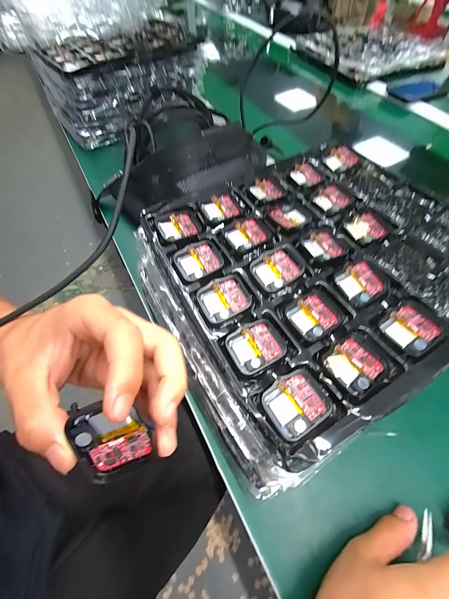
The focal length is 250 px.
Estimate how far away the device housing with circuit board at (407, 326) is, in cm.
19.9
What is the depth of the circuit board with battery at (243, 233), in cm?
25.1
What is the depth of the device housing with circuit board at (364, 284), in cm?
22.5
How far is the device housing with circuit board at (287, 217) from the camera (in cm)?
26.5
